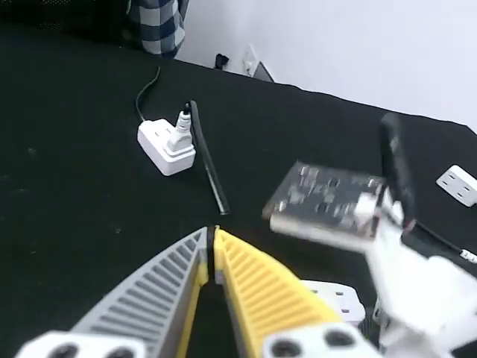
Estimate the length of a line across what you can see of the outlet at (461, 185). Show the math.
True span ≈ 3.6 cm
Opposite edges: (452, 197), (470, 175)
Span in pixels = √((470 - 452)² + (197 - 175)²) = 28 px
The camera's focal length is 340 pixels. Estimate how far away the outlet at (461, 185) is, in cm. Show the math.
Distance from the camera = focal length × true span / span in pixels = 340 × 3.6 / 28 = 43.7 cm
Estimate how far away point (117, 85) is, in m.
0.334
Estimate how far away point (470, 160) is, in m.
0.513
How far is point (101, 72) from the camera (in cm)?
34.1
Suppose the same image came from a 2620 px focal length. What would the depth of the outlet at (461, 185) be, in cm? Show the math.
Distance from the camera = focal length × true span / span in pixels = 2620 × 3.6 / 28 = 336.9 cm
